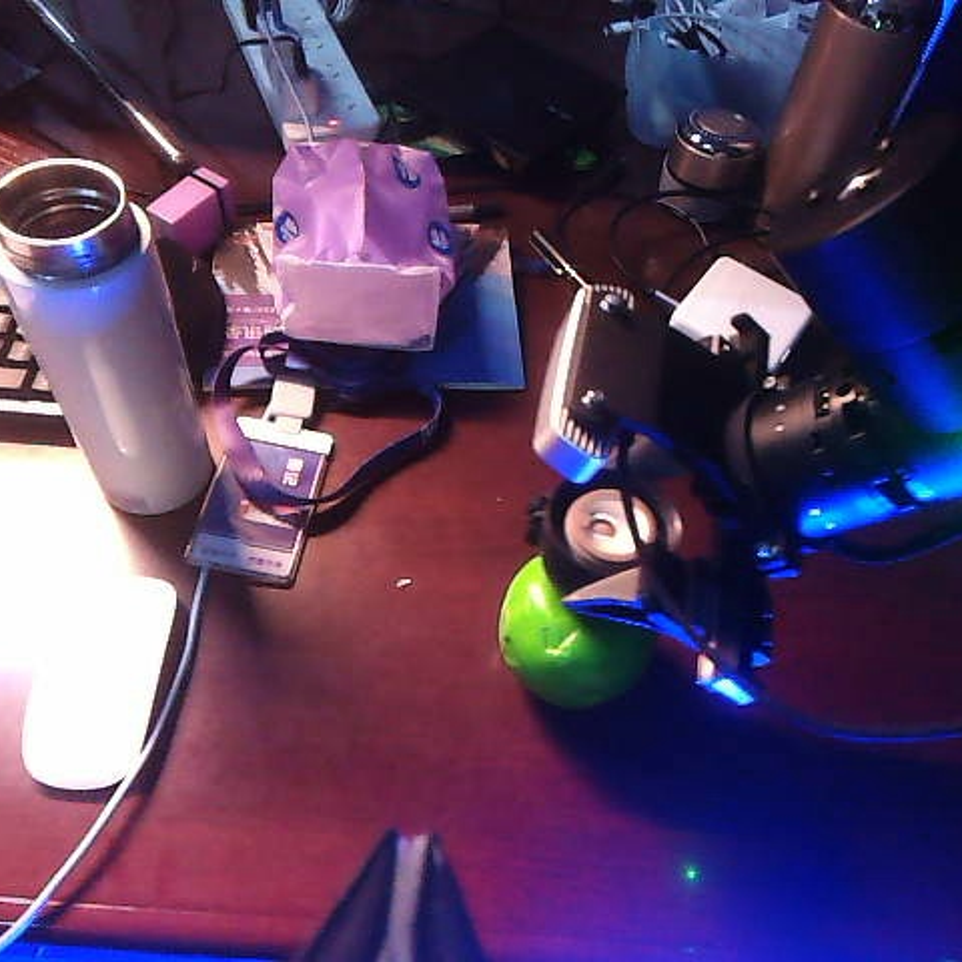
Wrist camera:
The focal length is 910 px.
(1) Counting objects from the left edge of the photo, would the green apple be counted before the white mouse?
Solution: no
(2) Which side edge of the image is the white mouse close to, left or right?
Solution: left
(3) Seen from in front of a backlit sign showing this photo, does the white bottle at [73, 249] appear to the right or left of the green apple?
Solution: left
(4) With y measured upward from the image's bottom edge, is the y of the white mouse less than the y of the white bottle at [73, 249]?
Solution: yes
(5) If the white bottle at [73, 249] were pushed to the right in the image, would it end up nearer the photo's centre?
Solution: yes
